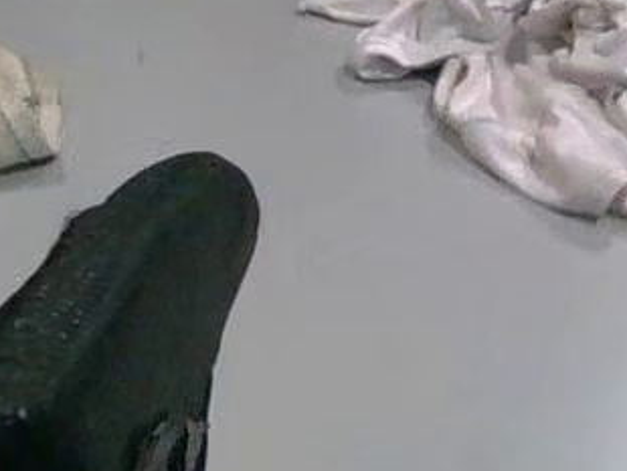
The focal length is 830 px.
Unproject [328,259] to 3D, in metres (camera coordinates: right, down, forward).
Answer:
(0.007, 0.010, 0.348)

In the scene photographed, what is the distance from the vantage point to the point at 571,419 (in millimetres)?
270

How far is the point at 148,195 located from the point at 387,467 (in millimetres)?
193

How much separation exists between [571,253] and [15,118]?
0.288 m

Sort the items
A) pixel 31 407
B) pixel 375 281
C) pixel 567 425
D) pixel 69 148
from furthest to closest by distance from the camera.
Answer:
pixel 69 148 → pixel 375 281 → pixel 567 425 → pixel 31 407

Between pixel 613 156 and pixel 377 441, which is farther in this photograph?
pixel 613 156

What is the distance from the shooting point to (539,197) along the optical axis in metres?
0.370

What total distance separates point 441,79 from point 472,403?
0.229 m

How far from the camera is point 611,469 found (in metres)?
0.254

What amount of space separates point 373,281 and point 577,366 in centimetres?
8.7

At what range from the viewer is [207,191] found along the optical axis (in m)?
0.092

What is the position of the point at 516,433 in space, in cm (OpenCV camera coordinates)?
(6.6, 6.4, 26.7)

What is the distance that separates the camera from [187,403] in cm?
8.5

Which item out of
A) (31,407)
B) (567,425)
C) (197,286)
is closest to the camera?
(31,407)

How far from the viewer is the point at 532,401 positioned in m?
0.277

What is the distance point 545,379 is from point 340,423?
72 mm

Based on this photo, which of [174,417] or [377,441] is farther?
[377,441]

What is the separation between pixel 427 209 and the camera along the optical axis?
14.76 inches

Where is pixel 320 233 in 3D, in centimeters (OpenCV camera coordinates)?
(0.4, -0.1, 36.3)

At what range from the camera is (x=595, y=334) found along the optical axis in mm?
301

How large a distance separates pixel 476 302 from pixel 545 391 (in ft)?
0.165

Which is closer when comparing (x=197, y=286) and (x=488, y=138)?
(x=197, y=286)

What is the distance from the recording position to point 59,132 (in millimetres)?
448
